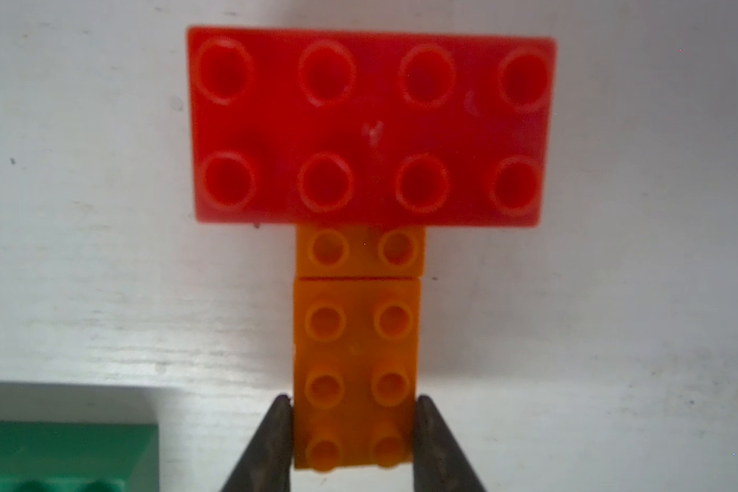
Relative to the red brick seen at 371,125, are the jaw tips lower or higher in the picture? Lower
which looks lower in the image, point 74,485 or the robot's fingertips Point 74,485
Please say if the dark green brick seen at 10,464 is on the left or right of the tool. left
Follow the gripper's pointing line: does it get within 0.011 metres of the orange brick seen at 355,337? No
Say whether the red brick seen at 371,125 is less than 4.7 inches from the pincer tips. Yes
